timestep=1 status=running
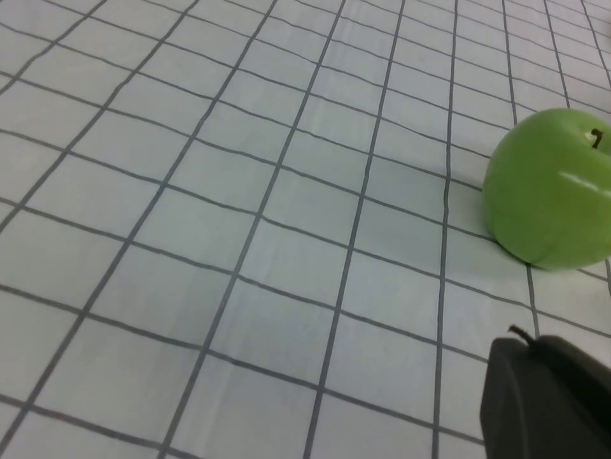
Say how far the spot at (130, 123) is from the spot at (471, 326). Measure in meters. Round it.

0.20 m

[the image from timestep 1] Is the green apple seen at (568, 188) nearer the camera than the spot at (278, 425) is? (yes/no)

no

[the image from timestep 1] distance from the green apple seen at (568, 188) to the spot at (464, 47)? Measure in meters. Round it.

0.24 m

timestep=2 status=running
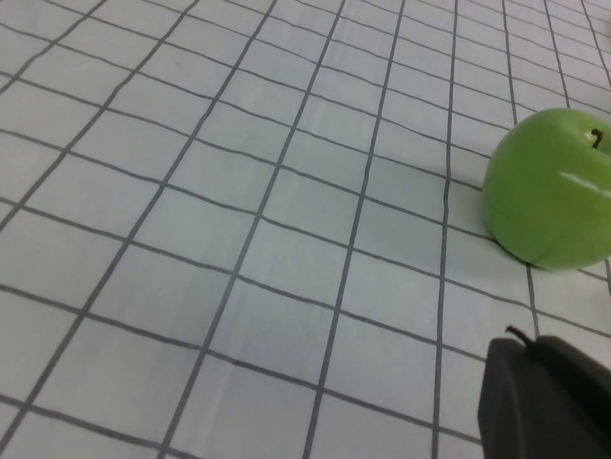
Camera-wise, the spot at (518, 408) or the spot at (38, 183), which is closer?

the spot at (518, 408)

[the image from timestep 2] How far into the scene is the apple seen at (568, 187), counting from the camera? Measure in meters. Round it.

0.26 m

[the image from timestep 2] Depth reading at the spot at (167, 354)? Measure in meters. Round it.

0.22 m

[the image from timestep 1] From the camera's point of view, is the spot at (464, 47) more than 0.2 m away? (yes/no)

yes

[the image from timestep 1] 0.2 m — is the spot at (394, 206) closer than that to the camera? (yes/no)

no

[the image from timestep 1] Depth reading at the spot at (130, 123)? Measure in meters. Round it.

0.30 m

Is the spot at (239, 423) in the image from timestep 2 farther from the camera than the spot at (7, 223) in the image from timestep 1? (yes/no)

no

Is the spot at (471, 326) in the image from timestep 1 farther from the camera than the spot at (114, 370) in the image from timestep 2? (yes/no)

yes

